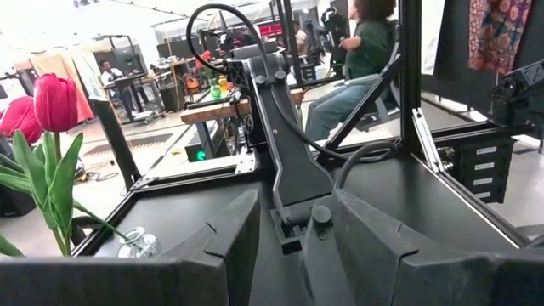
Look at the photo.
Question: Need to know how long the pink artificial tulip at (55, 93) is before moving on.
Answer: I make the pink artificial tulip at (55, 93) about 0.044 m.

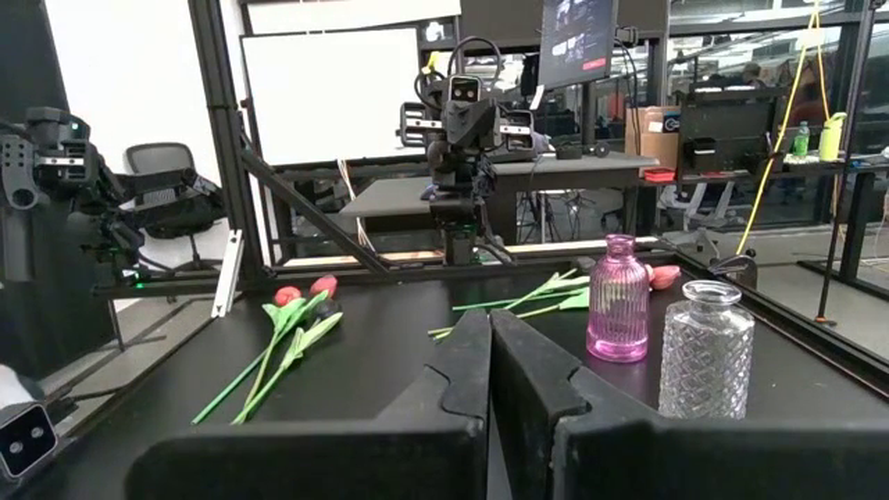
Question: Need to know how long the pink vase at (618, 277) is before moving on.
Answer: I make the pink vase at (618, 277) about 0.130 m.

